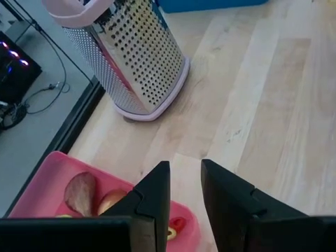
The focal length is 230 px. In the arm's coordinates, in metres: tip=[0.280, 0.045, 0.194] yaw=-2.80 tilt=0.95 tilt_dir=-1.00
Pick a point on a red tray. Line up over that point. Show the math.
Red tray: at (41, 192)
Where the gripper would land: (222, 232)
Offset right in the image ≈ -0.288 m
Offset up in the image ≈ 0.070 m
Image right, in the arm's axes = (cos(yaw), sin(yaw)) = (cos(-2.80), sin(-2.80)) = (-0.942, -0.335)
Image up, in the arm's axes = (-sin(yaw), cos(yaw)) = (0.335, -0.942)
Move = offset right · image right + offset up · image up = -0.288 · (-0.942, -0.335) + 0.070 · (0.335, -0.942) = (0.295, 0.031) m
Target = tip + move = (0.280, 0.045) + (0.295, 0.031) = (0.575, 0.076) m
Length of the move = √(0.295² + 0.031²) = 0.297 m
Already lined up (within 0.02 m)? 0.297 ≥ 0.02, so no
